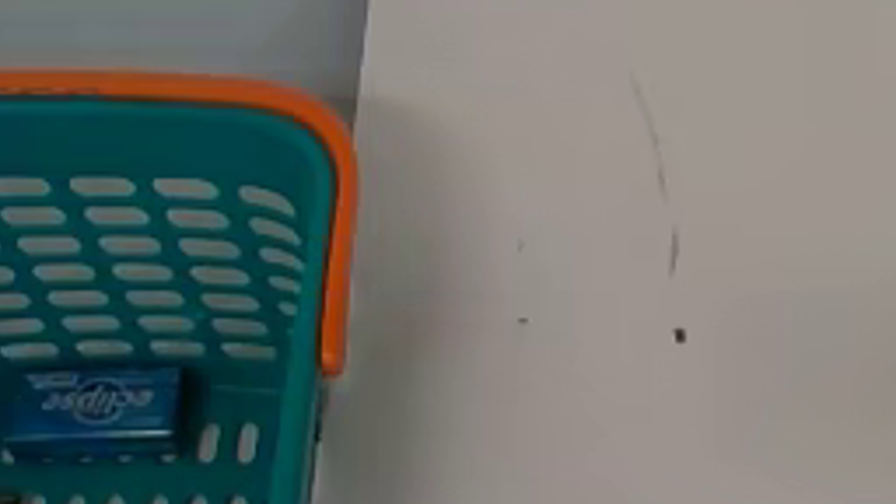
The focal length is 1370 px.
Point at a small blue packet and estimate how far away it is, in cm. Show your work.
Position in the image: (75, 411)
Endpoints: (8, 413), (180, 413)
Size in pixels = 180 - 8 = 172 px
True size: about 8.0 cm
Depth = focal length * true size / size in pixels = 1370 * 8.0 / 172 = 63.7 cm
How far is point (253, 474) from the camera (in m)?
0.628
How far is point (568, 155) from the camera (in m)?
0.538
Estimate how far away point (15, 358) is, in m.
0.626
